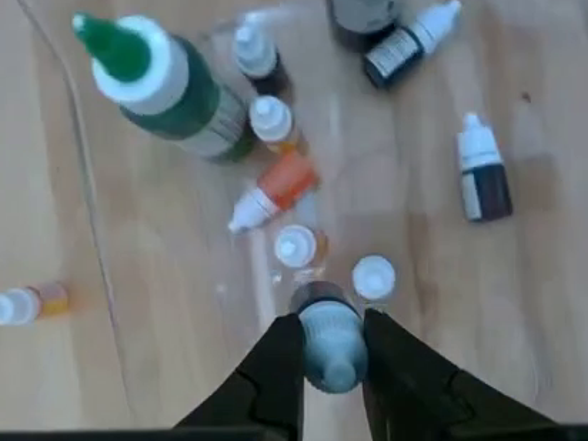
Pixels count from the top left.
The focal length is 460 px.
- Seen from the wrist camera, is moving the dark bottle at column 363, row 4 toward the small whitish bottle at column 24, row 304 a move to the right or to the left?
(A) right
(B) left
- B
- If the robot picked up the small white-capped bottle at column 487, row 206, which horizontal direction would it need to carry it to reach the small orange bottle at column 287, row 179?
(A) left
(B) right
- A
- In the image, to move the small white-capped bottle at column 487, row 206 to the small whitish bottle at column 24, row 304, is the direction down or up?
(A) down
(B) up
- A
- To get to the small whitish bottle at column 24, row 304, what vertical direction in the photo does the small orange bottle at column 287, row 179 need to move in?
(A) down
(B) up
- A
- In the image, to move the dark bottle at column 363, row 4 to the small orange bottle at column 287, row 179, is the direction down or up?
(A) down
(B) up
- A
